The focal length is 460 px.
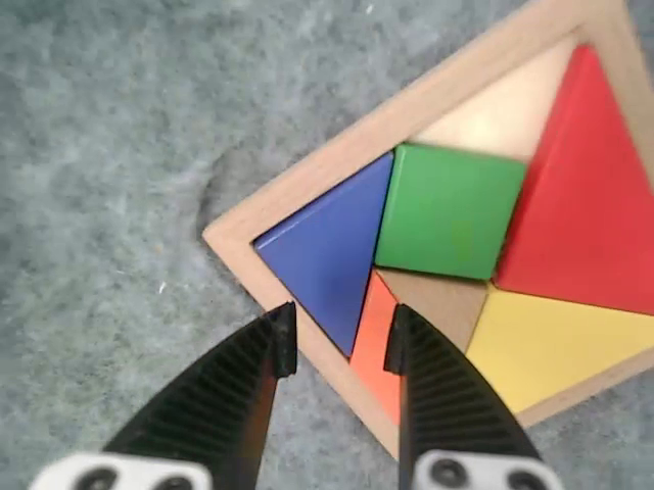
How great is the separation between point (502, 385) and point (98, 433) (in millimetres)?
145

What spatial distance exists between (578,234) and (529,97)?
0.137ft

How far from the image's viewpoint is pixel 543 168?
0.418ft

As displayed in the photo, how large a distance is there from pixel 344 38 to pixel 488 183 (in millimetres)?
55

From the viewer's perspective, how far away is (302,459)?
177 millimetres

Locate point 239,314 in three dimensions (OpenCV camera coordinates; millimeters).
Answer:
(-27, 25, 153)

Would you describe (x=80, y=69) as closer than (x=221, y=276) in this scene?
Yes

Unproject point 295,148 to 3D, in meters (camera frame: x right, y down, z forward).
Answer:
(-0.008, -0.026, 0.133)

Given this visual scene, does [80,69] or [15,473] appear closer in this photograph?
[80,69]

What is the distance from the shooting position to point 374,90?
0.127 meters

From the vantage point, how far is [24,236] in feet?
0.466

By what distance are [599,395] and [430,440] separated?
4.74 inches

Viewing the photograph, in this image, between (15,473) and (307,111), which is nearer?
(307,111)

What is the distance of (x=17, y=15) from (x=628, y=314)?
19.4cm

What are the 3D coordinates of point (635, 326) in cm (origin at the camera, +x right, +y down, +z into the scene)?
(9.9, 2.8, 14.7)

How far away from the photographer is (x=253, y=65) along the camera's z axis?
0.125 m

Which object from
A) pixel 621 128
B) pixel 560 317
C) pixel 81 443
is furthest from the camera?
pixel 81 443

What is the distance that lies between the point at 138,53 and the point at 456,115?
0.086 m

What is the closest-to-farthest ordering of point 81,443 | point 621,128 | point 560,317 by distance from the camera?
1. point 621,128
2. point 560,317
3. point 81,443

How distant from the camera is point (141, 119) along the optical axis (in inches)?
5.09

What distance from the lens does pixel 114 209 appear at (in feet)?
0.456

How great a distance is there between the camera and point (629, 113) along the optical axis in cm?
12.2

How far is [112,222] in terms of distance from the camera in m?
0.141
